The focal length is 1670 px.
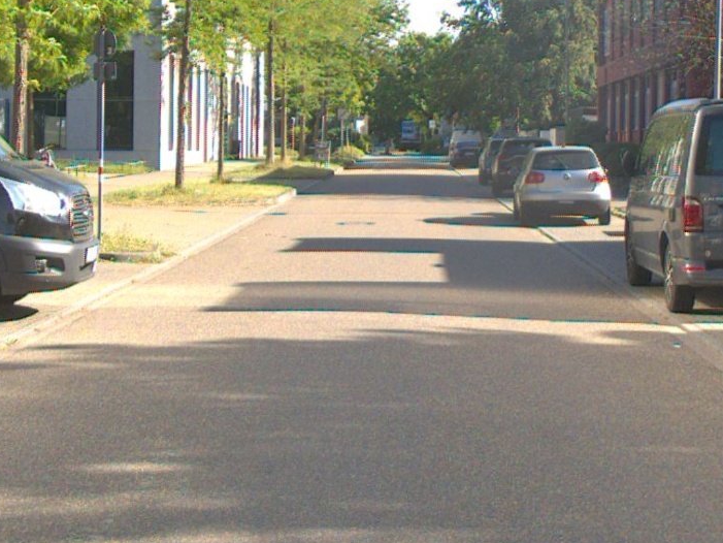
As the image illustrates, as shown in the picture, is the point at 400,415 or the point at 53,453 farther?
the point at 400,415

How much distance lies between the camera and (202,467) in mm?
7916

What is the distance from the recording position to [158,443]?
8.53 m

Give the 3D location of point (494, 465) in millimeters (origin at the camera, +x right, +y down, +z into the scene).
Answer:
(639, 882, 8090)

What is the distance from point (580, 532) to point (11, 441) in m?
3.27

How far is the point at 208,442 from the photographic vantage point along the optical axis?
856cm

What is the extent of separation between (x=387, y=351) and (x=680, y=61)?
41944mm

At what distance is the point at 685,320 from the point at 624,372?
146 inches

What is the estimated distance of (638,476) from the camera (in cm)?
798

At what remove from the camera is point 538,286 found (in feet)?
58.9

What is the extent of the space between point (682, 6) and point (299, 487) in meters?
46.6

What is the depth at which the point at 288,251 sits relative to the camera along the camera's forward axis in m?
22.5

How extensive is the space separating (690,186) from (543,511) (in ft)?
29.0

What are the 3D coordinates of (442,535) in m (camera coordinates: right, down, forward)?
(0.32, 0.98, 6.62)

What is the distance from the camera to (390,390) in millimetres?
10425

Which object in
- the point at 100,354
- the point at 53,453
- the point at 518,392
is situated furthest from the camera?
the point at 100,354

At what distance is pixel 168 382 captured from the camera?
1054 cm

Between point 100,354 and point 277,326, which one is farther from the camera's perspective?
point 277,326

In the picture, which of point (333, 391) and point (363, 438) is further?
point (333, 391)

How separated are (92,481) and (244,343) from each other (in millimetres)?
5020

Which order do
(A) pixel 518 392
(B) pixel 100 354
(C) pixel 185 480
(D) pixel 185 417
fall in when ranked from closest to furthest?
(C) pixel 185 480 < (D) pixel 185 417 < (A) pixel 518 392 < (B) pixel 100 354

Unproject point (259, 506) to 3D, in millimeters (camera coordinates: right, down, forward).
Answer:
(-426, 931, 7011)

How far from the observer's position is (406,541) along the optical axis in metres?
6.53
